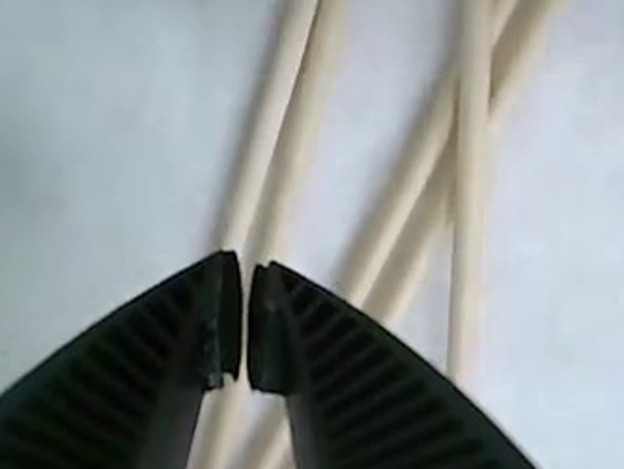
The z-distance from the camera to the point at (296, 367) is 11.3 cm.
The point at (527, 79) sits 16.8 cm from the camera.
Relative to the camera, the point at (75, 137) is deeper than the point at (411, 468) by 7.9 cm.
The distance of the point at (527, 79) from the point at (533, 184) is about 2.3 cm.
